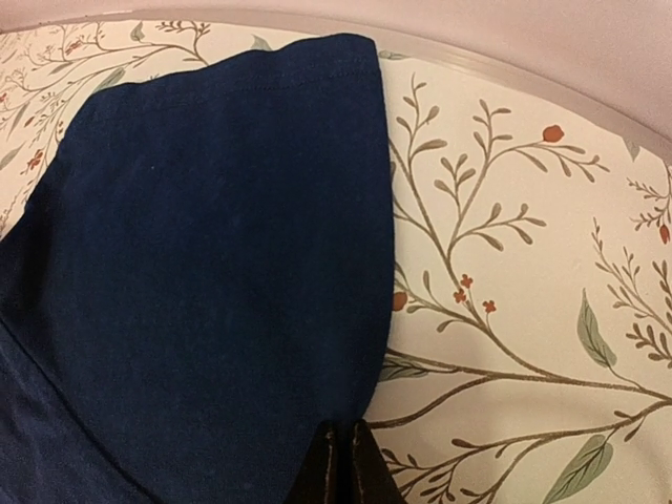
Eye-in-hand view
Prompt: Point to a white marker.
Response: No white marker in view.

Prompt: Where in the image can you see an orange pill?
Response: Not in frame.

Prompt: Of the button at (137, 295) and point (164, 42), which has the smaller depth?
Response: No button in this image.

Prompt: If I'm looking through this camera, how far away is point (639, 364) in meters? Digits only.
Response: 0.088

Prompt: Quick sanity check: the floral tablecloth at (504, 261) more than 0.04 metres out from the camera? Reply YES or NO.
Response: YES.

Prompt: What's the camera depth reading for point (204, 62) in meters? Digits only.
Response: 0.153

